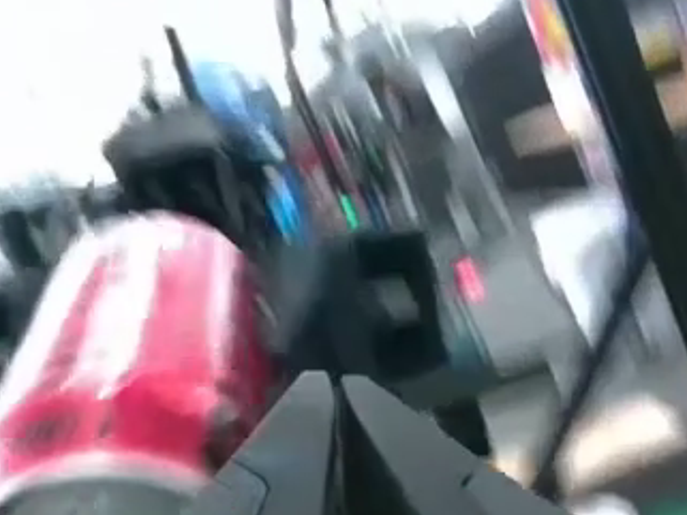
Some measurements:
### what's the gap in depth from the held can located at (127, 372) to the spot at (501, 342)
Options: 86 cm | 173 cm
86 cm

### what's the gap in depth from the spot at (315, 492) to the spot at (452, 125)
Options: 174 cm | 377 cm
377 cm

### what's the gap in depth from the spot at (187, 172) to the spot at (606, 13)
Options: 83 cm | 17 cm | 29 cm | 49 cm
29 cm

